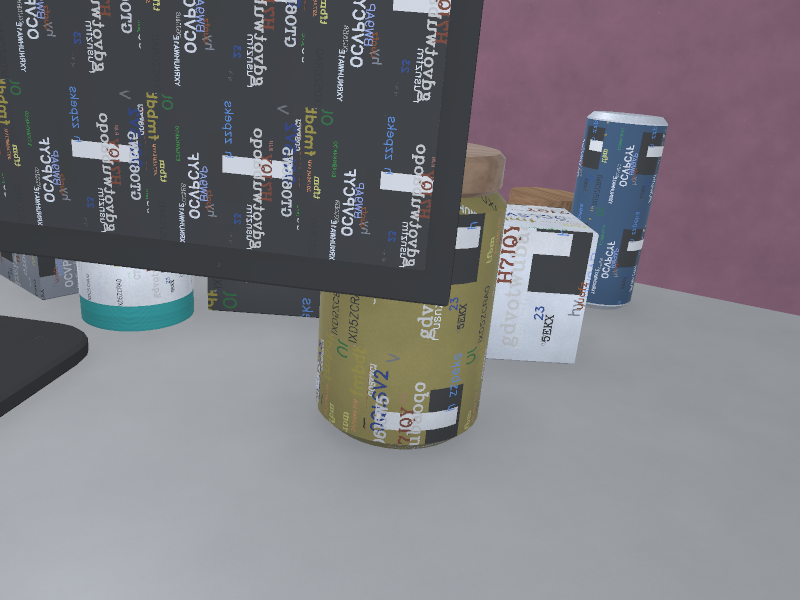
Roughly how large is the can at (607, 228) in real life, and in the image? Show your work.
True size ≈ 13.3 cm
Edge pixels: (594, 308), (628, 113)
Size in pixels = √((628 − 594)² + (308 − 113)²) = 198 px
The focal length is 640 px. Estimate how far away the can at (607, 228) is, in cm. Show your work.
Distance from the camera = focal length × true size ÷ size in pixels = 640 × 13.3 ÷ 198 = 43.0 cm
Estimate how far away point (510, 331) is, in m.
0.358
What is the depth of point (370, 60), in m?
0.192
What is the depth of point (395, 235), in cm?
20.8
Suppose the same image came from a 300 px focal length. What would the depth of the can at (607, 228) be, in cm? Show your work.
Distance from the camera = focal length × true size ÷ size in pixels = 300 × 13.3 ÷ 198 = 20.2 cm
